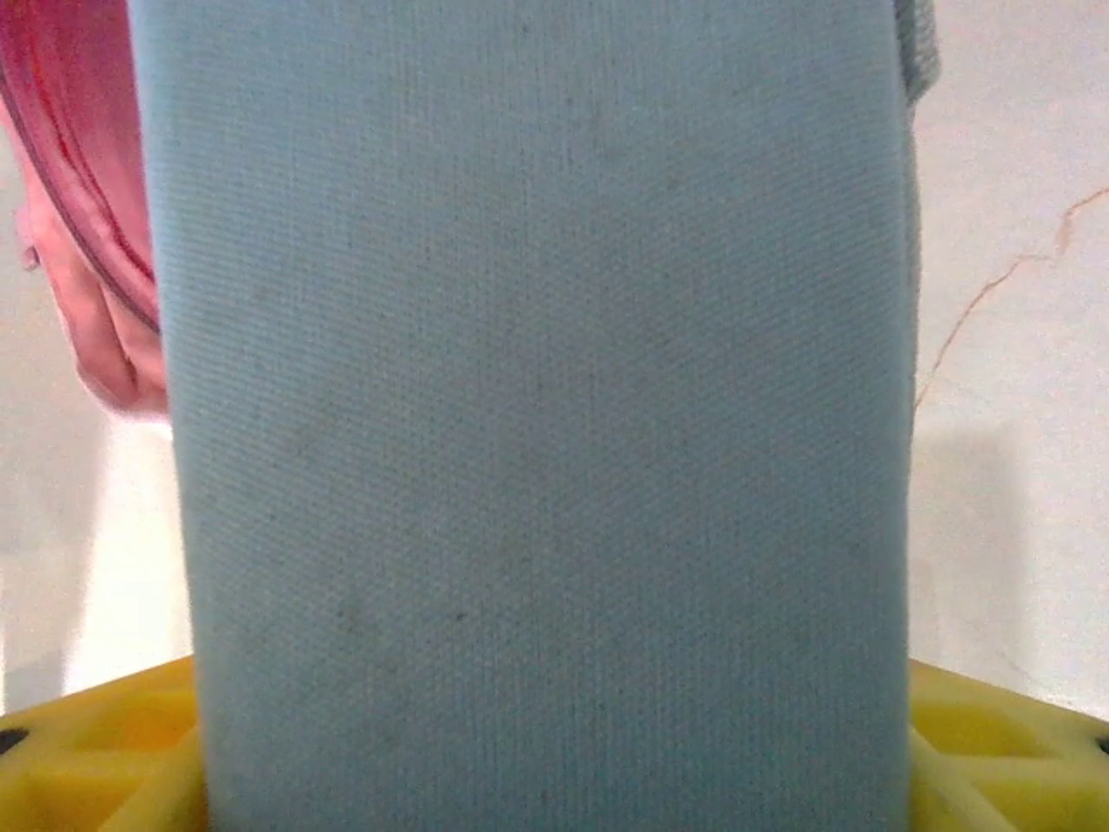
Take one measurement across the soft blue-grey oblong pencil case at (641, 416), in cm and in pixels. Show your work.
True span ≈ 6.4 cm
Opposite edges: (172, 416), (912, 416)
Span in pixels = 912 - 172 = 740 px
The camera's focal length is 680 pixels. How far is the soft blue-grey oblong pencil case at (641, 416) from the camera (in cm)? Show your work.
Depth = focal length * true span / span in pixels = 680 * 6.4 / 740 = 5.9 cm
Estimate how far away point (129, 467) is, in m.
0.37
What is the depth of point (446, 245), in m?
0.06
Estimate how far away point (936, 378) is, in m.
0.19
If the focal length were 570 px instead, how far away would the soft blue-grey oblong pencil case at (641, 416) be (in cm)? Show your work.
Depth = focal length * true span / span in pixels = 570 * 6.4 / 740 = 4.9 cm
